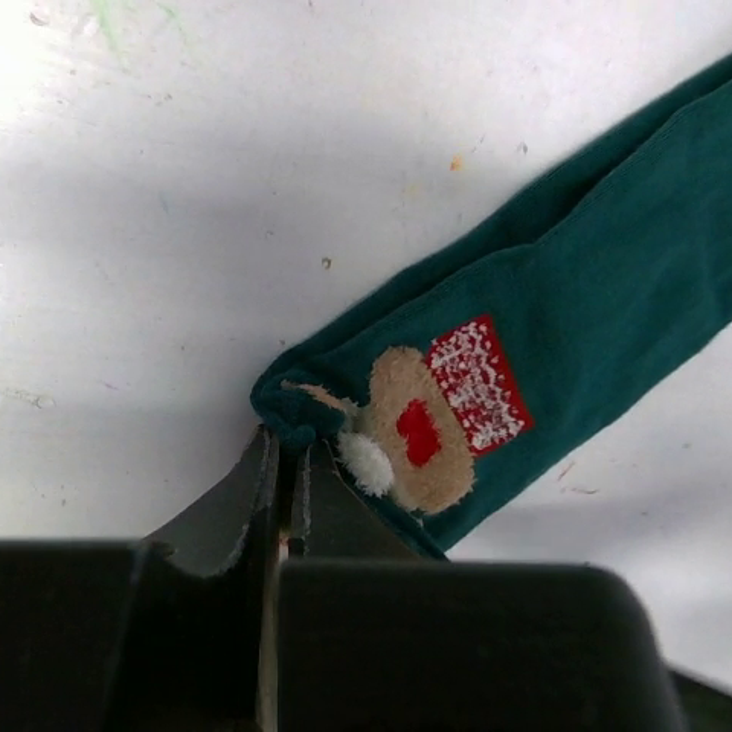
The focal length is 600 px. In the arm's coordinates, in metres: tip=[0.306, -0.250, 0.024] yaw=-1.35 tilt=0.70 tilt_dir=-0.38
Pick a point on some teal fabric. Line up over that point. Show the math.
Teal fabric: at (638, 247)
Where the gripper would land: (276, 421)
Error right in the picture ≈ 0.113 m
Error up in the picture ≈ 0.043 m
Picture right, in the arm's axes = (cos(yaw), sin(yaw)) = (cos(-1.35), sin(-1.35)) = (0.219, -0.976)
Picture up, in the arm's axes = (-sin(yaw), cos(yaw)) = (0.976, 0.219)
Move = error right * picture right + error up * picture up = 0.113 * (0.219, -0.976) + 0.043 * (0.976, 0.219) = (0.067, -0.101) m
Goal = tip + move = (0.306, -0.250) + (0.067, -0.101) = (0.373, -0.351) m
Distance to move = sqrt(0.067^2 + (-0.101)^2) = 0.121 m
Lined up before moving (within 0.02 m)? 0.121 >= 0.02, so no
